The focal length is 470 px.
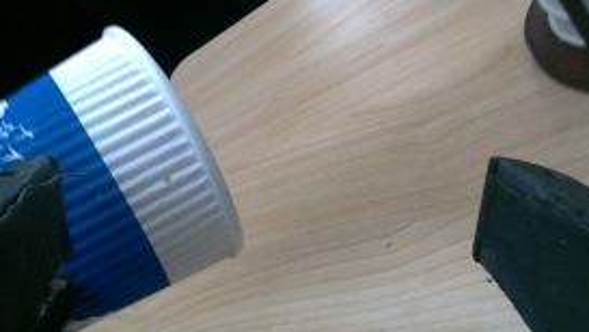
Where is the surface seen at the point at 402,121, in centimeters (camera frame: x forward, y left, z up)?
(28.7, -6.3, 2.6)

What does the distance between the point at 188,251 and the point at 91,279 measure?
0.03m

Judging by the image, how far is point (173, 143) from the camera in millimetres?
110

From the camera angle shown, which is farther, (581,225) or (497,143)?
(497,143)

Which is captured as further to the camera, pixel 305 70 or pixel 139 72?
pixel 305 70

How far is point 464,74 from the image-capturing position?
0.909 feet

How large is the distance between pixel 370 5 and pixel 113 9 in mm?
1148

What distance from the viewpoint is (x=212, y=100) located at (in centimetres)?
47.6

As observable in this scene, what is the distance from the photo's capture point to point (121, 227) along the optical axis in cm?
10.9

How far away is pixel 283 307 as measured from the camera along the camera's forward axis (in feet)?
0.85

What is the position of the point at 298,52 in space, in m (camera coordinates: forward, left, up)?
(0.417, -0.003, 0.101)

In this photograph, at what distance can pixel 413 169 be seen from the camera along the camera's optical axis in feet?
0.85

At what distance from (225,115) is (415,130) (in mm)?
211

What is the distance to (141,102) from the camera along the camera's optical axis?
109mm

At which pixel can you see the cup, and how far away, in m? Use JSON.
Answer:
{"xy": [100, 184], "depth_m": 0.106}

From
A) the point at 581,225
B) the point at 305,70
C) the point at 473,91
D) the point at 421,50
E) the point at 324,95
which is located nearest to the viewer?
the point at 581,225

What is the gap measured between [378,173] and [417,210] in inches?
1.48

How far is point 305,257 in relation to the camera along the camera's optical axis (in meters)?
0.27
